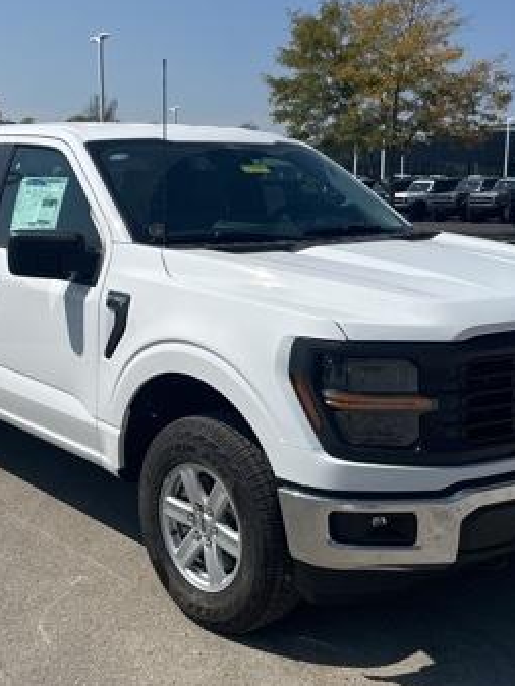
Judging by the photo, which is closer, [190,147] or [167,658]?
[167,658]

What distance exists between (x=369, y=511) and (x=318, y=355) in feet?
1.71

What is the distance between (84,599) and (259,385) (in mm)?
1326

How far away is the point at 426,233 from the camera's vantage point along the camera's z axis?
4.93m

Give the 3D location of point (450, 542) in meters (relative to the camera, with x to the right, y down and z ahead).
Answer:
(0.62, 0.64, 3.23)

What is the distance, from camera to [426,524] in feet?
10.5

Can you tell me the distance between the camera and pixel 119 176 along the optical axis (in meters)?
4.47

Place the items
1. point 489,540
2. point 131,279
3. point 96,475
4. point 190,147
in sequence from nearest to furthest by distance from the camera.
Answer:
1. point 489,540
2. point 131,279
3. point 190,147
4. point 96,475

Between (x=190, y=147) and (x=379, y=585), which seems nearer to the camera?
(x=379, y=585)

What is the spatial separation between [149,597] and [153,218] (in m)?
1.60

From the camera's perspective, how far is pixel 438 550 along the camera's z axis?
323 cm

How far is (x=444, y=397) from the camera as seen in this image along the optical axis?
324cm

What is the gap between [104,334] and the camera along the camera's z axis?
13.5 feet

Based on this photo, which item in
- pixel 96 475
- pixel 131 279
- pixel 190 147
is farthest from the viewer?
pixel 96 475

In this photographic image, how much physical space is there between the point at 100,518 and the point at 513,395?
7.85ft

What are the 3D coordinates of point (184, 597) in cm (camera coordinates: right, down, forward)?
(-28, 97, 380)

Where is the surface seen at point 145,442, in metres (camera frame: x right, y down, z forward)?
(-0.47, 0.42, 4.20)

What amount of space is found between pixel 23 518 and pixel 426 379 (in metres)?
2.58

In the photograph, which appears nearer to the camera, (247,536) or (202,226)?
(247,536)

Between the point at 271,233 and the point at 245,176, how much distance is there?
454 millimetres

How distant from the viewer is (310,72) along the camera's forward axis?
37198mm

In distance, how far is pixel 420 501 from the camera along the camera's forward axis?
3.20m

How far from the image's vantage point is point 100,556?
4483 mm
